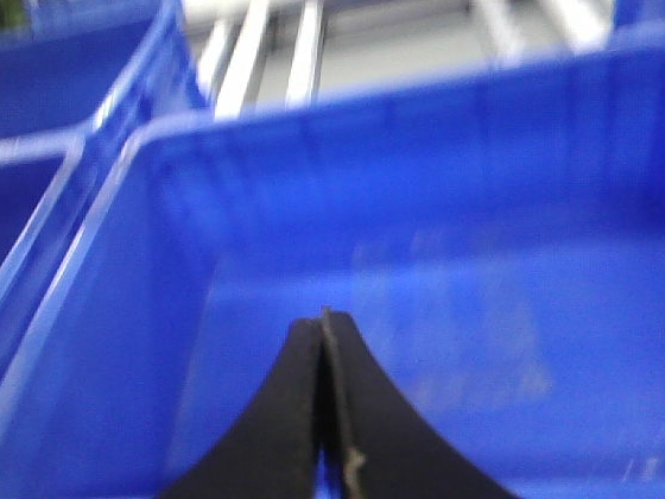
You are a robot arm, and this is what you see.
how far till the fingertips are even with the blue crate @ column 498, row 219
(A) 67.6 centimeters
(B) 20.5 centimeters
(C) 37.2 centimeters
C
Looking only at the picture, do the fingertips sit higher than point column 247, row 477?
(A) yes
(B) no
A
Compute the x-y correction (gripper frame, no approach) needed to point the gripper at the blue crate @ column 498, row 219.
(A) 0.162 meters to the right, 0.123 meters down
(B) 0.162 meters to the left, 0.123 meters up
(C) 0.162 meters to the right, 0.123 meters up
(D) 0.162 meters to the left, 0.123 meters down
A
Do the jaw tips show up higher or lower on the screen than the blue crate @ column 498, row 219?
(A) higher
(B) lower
B
